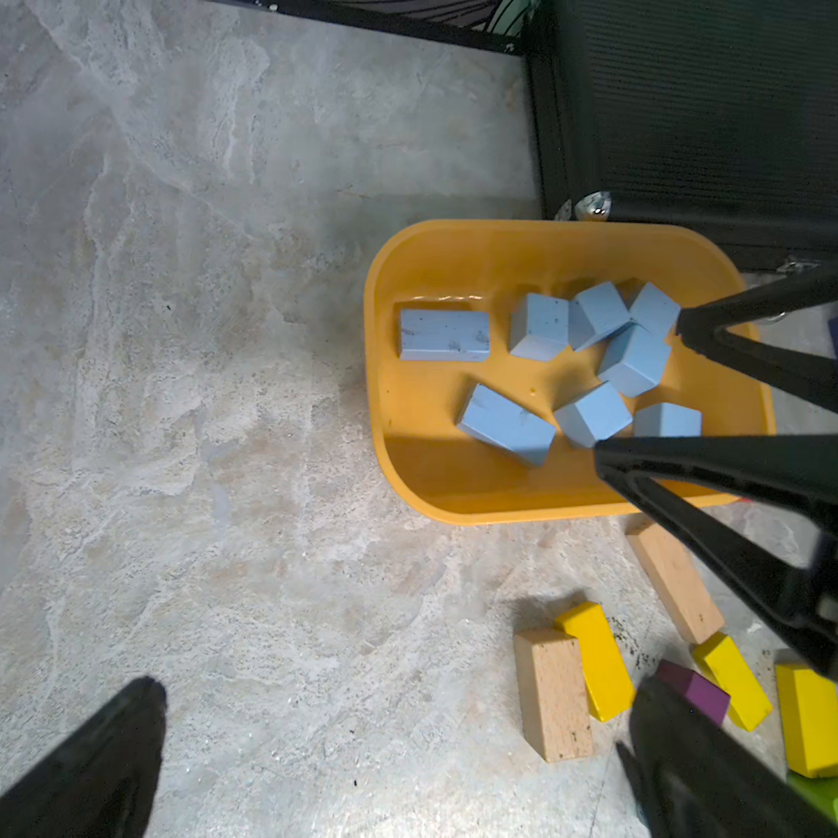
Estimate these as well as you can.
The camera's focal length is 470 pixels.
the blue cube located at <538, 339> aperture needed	4 cm
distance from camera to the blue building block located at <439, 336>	31 cm
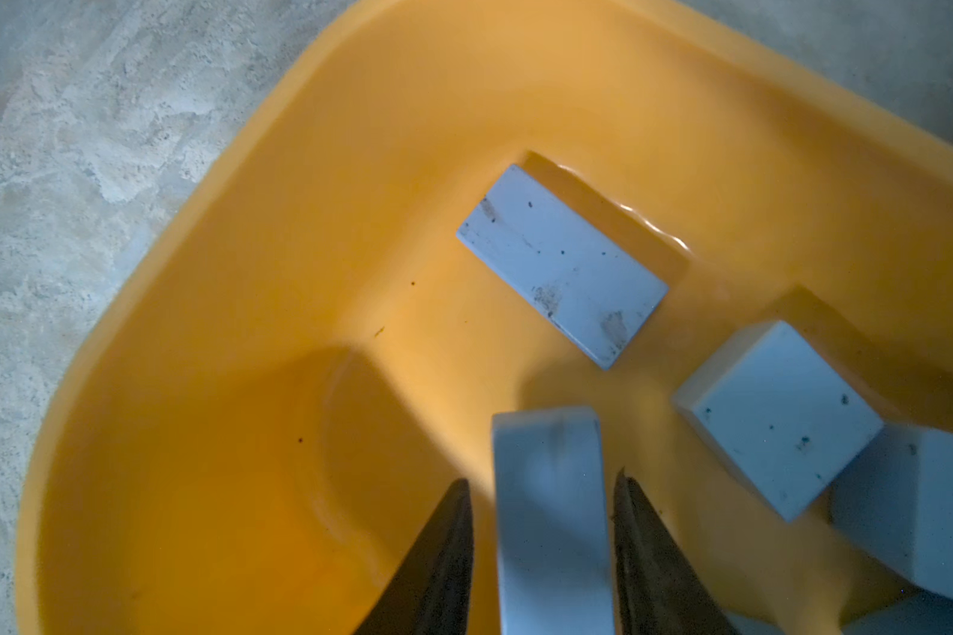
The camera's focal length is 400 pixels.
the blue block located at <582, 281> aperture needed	3 cm
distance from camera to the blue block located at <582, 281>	11 cm
